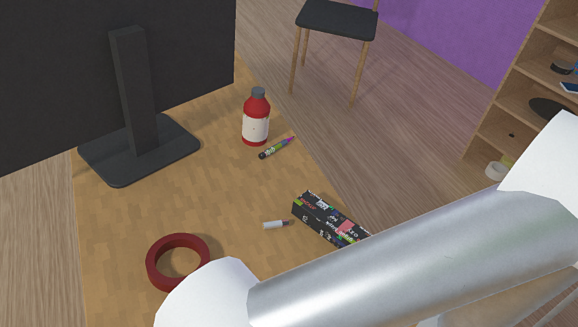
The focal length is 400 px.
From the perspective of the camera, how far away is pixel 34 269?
139.8cm

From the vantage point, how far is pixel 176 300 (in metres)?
0.246

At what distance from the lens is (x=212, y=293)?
24.6 centimetres

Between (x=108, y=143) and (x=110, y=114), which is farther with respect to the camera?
(x=108, y=143)

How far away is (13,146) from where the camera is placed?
663mm

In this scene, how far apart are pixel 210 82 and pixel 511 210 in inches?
31.58

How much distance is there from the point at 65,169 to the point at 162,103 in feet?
3.837

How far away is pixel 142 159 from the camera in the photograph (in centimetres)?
84.3

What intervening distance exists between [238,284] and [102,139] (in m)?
0.736

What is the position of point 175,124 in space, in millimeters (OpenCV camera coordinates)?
(-269, -93, 943)

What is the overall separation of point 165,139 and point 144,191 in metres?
0.154

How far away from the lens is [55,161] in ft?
5.880

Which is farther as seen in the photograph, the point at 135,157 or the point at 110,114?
the point at 135,157

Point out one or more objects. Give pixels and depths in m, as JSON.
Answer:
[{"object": "battery", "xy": [275, 224], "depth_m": 0.753}, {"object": "monitor", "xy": [108, 80], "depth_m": 0.727}, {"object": "marker", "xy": [274, 148], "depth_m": 0.916}]

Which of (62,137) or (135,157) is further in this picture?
(135,157)

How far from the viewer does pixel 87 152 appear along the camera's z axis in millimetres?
838

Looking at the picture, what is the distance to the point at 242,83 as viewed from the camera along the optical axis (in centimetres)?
113.1

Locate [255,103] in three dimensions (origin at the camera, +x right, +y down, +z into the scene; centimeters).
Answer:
(-7.2, -13.1, 86.5)
